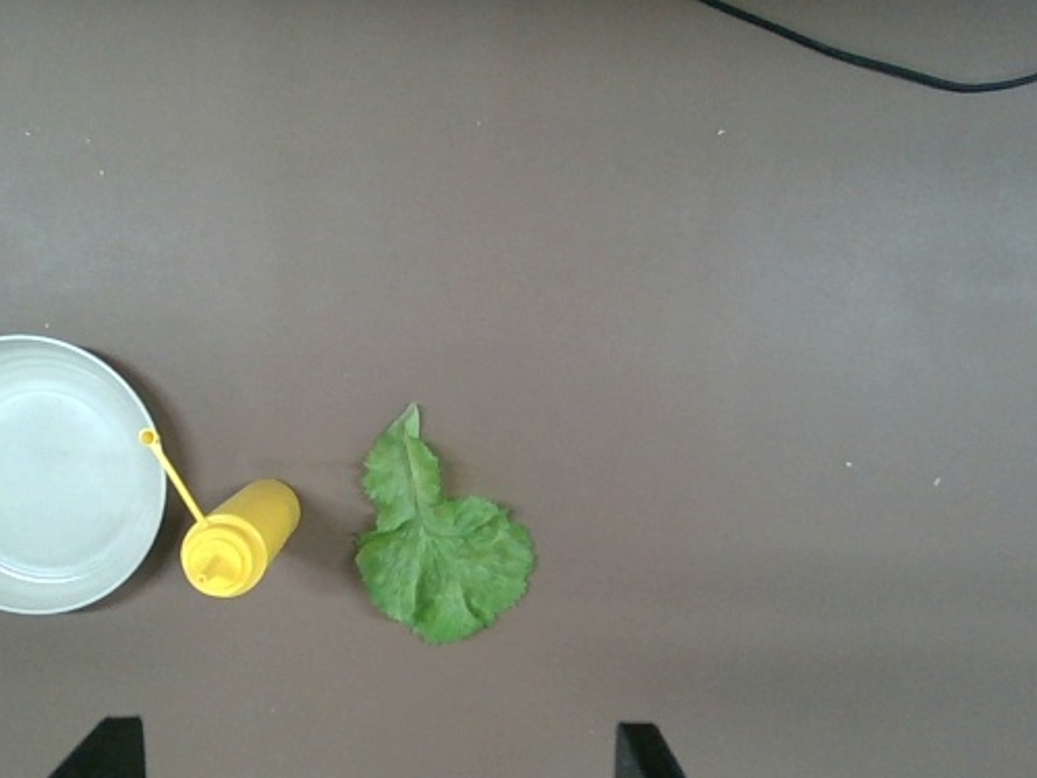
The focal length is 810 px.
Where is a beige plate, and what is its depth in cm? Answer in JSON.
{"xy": [25, 476], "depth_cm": 57.3}
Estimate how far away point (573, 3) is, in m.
0.536
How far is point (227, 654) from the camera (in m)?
0.587
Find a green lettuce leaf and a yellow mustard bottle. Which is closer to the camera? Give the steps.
Green lettuce leaf: pixel (440, 550), depth ≈ 56.4 cm
Yellow mustard bottle: pixel (239, 540), depth ≈ 43.1 cm
Comparison: 43.1 < 56.4
Closer to the camera: yellow mustard bottle
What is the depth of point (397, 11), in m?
0.540
